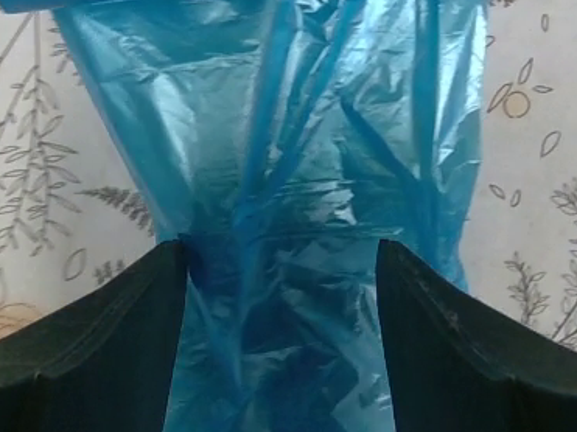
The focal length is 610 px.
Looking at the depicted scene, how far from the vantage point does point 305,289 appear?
0.153 meters

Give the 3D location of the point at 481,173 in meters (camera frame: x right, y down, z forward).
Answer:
(0.053, -0.012, 0.168)

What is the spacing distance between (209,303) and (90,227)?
0.042 metres

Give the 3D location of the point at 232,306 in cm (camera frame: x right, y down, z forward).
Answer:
(-1.4, 2.2, 15.3)

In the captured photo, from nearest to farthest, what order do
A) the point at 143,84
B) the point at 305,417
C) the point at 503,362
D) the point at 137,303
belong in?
1. the point at 503,362
2. the point at 137,303
3. the point at 143,84
4. the point at 305,417

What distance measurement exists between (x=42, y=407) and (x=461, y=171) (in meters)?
0.115

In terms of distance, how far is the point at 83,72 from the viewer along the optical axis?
0.139 m

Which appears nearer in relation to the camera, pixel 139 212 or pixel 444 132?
pixel 444 132

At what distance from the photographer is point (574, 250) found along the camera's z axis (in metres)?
0.169

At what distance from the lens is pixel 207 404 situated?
0.159 m

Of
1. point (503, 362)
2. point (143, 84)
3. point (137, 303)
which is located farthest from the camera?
point (143, 84)

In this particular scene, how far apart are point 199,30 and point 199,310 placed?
68mm

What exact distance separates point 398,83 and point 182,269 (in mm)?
67

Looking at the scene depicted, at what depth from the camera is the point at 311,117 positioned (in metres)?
0.142

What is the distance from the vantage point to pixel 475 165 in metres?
0.157

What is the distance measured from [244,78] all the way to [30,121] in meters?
0.068

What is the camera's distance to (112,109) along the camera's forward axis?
14.1cm

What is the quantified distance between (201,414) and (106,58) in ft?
0.301

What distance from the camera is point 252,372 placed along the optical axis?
0.156 m

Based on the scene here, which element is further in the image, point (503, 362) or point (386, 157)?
point (386, 157)

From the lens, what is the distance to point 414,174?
14.8 centimetres

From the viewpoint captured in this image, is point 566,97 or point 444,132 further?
point 566,97

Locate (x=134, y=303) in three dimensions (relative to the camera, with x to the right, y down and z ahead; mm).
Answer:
(-26, 15, 103)
